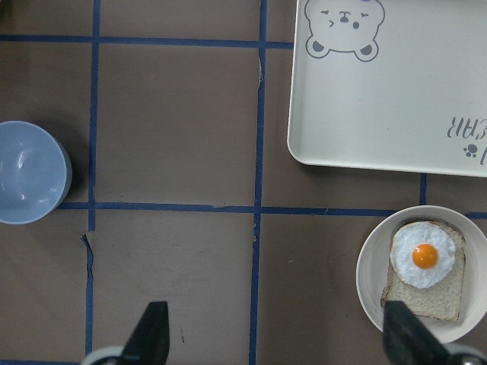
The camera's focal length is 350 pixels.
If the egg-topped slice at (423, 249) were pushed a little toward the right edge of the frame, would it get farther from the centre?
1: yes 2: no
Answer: 1
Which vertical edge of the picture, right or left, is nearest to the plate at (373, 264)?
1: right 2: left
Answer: 1
